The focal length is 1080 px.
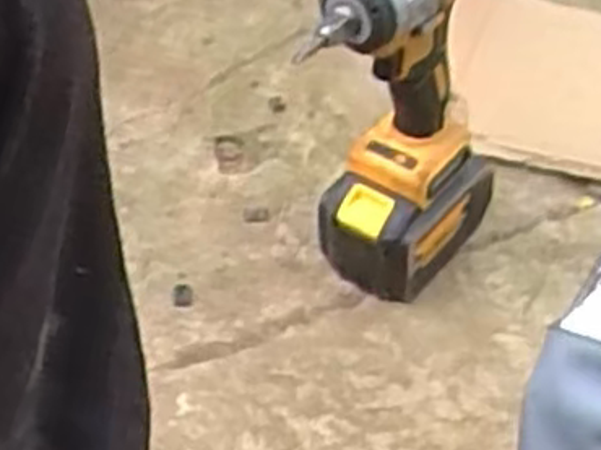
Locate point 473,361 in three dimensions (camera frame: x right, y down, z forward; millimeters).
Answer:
(115, 91, 715)

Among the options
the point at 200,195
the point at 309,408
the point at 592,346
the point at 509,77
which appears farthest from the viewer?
the point at 509,77

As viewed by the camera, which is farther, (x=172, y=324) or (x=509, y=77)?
(x=509, y=77)

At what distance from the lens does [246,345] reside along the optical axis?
0.730 meters

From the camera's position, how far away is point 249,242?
0.793 m

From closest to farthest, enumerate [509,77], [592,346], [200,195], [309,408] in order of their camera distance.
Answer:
[592,346] < [309,408] < [200,195] < [509,77]

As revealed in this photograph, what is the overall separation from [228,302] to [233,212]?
0.091 m

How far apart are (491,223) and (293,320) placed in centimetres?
17.1

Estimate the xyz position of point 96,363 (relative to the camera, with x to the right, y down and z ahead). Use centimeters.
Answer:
(-6.4, 4.4, 34.2)

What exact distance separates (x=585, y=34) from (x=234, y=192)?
1.173 ft

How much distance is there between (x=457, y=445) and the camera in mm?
670

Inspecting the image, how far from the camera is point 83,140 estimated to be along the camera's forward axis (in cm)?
28.9

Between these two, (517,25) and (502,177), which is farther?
(517,25)

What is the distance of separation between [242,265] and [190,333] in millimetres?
72

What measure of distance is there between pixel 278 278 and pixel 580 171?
0.824 feet

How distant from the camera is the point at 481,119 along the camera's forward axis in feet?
2.977

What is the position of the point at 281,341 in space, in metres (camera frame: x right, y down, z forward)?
(-0.013, 0.079, 0.731)

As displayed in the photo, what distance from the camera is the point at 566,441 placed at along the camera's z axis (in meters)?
0.419

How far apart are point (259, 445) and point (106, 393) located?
13.15 inches

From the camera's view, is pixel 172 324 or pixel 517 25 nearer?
pixel 172 324

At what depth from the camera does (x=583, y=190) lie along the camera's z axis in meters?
0.822

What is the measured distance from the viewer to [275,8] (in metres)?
0.993

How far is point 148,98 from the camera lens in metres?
0.904
